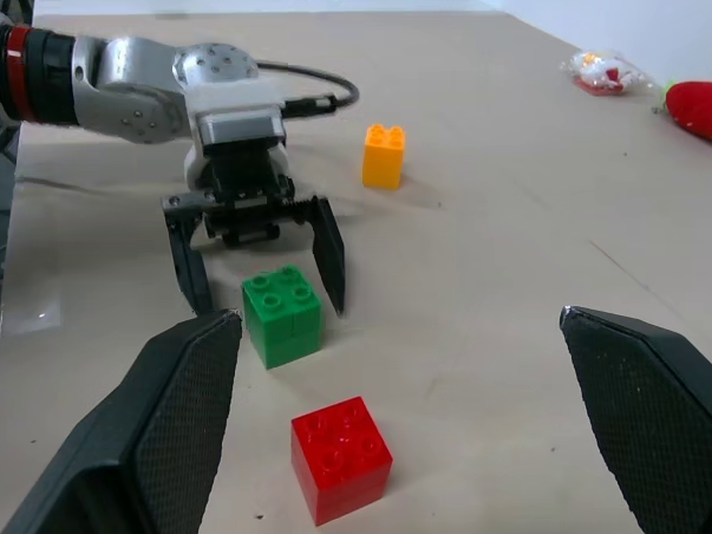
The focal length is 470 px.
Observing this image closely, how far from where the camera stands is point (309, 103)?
30.3 centimetres

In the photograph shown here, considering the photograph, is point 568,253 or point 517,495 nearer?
point 517,495

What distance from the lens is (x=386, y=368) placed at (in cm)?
23.7

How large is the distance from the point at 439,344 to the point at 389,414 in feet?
0.175

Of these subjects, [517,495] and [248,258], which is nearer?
[517,495]

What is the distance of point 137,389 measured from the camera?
6.5 centimetres

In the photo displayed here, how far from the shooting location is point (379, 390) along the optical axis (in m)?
0.226

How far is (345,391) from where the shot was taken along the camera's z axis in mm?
225

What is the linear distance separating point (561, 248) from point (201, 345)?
0.310 meters

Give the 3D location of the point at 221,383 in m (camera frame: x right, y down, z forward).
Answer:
(-0.025, 0.022, 0.087)

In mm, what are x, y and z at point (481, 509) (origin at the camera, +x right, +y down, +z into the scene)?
(50, 98, 186)

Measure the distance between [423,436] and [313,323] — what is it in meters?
0.072

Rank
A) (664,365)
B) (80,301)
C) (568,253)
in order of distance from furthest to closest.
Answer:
(568,253)
(80,301)
(664,365)

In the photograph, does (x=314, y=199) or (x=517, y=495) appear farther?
(x=314, y=199)

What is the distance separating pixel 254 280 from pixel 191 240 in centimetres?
7.6

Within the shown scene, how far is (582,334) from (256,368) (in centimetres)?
17.1

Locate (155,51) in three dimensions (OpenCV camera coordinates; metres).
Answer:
(-0.119, -0.128, 0.278)

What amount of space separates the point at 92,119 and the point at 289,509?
242 millimetres

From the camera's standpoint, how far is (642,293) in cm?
30.4

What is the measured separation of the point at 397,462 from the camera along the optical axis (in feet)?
0.648

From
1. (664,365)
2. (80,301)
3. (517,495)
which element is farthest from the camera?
(80,301)

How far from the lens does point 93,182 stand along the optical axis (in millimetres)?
337

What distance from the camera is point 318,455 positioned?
164 millimetres
